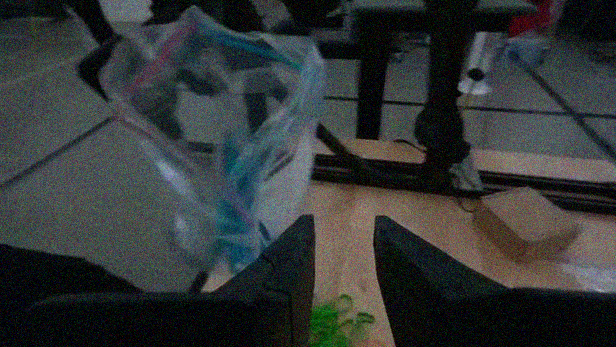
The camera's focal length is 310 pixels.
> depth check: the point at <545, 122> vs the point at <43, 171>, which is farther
The point at <545, 122> is further.
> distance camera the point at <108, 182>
Looks like 180 cm.
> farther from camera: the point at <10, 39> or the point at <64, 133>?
It's the point at <10, 39>.
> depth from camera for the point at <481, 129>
Somewhere near 221 cm.
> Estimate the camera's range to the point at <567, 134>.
That's 212 cm.
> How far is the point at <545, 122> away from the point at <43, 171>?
I'd say 339 cm.
